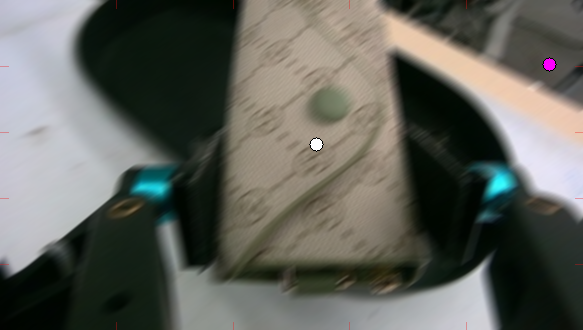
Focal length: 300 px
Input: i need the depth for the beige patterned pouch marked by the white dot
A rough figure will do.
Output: 0.09 m
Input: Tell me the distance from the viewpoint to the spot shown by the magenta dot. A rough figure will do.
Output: 1.29 m
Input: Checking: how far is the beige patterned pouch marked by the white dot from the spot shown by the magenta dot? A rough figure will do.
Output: 1.70 m
